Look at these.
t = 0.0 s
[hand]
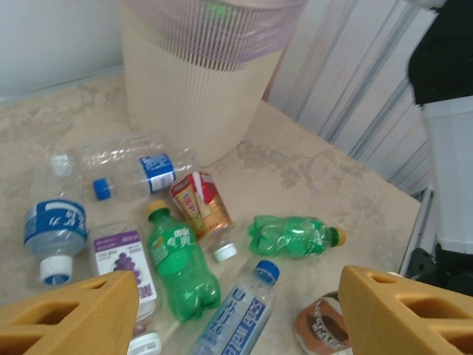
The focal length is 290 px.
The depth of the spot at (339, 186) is 59.2 cm.
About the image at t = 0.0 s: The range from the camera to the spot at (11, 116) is 49.8 cm.
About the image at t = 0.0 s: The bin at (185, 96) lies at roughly 40.6 cm from the camera.
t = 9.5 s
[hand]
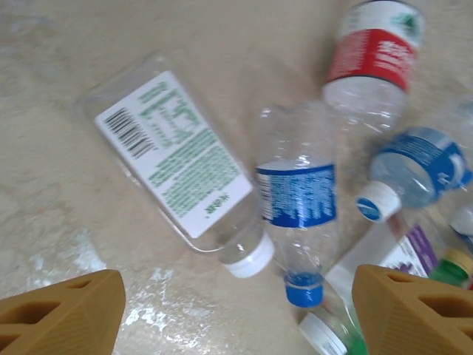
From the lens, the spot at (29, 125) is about 18.1 cm away.
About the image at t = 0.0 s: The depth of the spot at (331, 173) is 61.5 cm.
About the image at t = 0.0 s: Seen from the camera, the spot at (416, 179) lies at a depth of 67.6 cm.
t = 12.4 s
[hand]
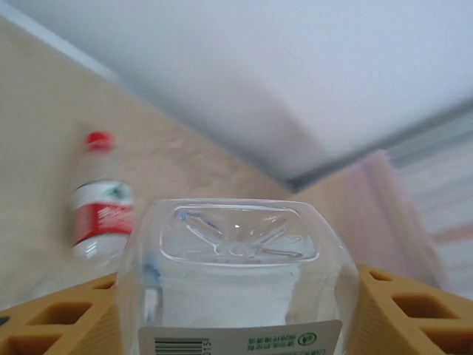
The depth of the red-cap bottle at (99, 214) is 30.4 cm.
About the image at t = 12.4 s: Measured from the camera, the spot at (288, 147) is 87.3 cm away.
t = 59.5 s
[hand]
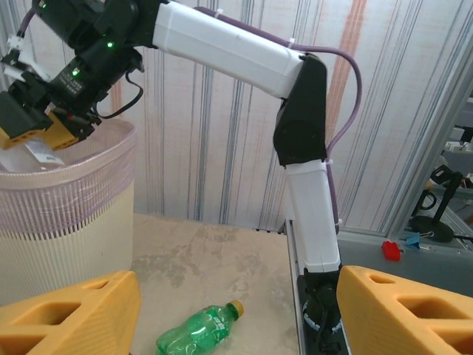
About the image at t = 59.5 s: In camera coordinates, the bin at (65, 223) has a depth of 37.6 cm.
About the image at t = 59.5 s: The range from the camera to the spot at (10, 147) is 38.5 cm.
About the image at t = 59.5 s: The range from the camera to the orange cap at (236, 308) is 50.6 cm.
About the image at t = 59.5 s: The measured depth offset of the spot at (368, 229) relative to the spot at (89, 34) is 46.2 cm.
